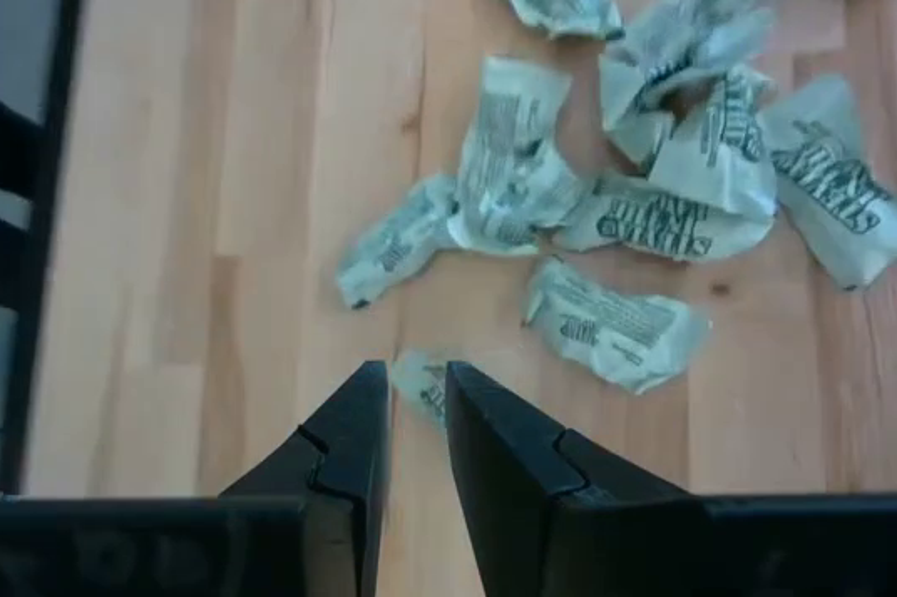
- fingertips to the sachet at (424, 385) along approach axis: 7.2 cm.
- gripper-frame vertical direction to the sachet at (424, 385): Down.
